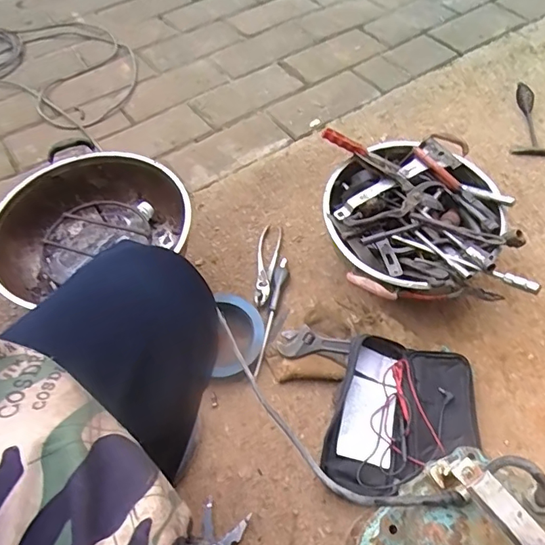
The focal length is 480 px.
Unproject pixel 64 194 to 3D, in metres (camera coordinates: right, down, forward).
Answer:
(-0.410, -0.153, 0.940)

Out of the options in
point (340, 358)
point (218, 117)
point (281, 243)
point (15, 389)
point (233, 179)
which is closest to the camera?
point (15, 389)

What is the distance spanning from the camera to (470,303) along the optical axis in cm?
95.4

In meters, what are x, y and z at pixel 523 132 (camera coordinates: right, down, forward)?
(0.635, -0.356, 1.222)

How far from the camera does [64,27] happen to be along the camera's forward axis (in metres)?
1.452

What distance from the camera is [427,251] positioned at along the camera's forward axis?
874mm

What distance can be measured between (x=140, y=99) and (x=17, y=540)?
1.219m

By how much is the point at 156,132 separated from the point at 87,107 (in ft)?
0.733

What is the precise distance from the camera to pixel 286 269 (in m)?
0.979

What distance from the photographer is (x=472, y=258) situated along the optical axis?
787mm

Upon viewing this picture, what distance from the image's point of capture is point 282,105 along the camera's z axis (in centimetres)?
128.4

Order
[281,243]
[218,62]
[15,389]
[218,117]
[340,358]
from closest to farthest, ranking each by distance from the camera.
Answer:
1. [15,389]
2. [340,358]
3. [281,243]
4. [218,117]
5. [218,62]

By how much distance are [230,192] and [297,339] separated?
16.70 inches

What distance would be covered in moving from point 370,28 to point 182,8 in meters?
0.604

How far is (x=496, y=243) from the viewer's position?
0.819 meters

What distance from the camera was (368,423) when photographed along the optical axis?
2.622 feet

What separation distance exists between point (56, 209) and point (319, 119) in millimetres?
682

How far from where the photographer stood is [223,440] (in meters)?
0.806

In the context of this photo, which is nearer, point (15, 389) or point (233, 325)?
point (15, 389)

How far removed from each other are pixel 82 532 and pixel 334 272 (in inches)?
30.88

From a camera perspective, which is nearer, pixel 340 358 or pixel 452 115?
pixel 340 358

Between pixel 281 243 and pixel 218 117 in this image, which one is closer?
pixel 281 243

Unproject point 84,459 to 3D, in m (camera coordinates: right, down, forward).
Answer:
(-0.108, 0.107, 0.278)
